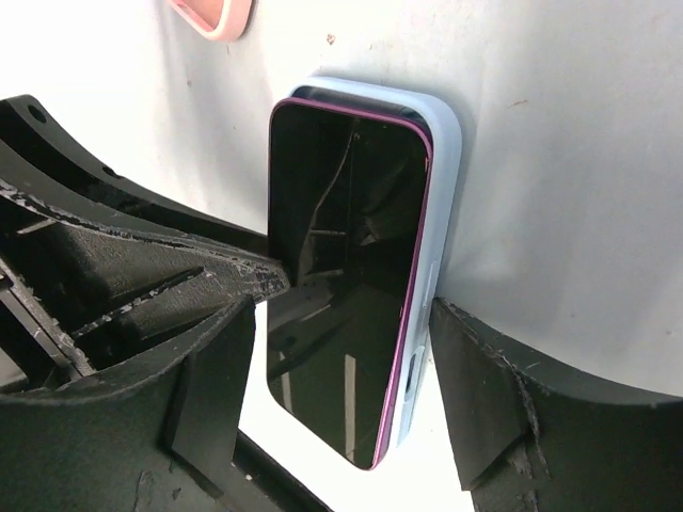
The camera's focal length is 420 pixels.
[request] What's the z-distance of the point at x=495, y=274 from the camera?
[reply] It's roughly 13.1 cm from the lens.
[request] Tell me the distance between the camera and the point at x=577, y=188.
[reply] The depth is 10.8 cm.
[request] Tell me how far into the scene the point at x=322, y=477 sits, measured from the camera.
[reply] Its depth is about 24.0 cm.
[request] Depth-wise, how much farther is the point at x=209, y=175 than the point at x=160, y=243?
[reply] Around 8.1 cm, I think.
